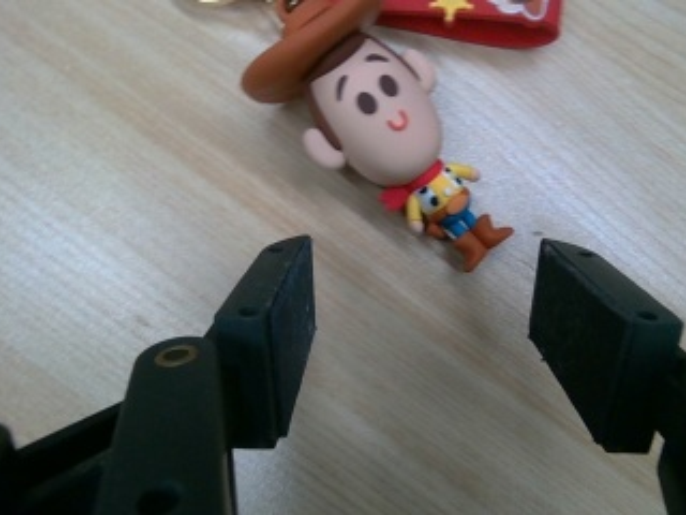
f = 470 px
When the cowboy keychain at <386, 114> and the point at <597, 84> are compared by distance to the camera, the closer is the cowboy keychain at <386, 114>.
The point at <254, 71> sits 9.9cm from the camera.
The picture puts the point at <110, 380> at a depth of 12.0cm.
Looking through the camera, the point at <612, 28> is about 12.6cm away.
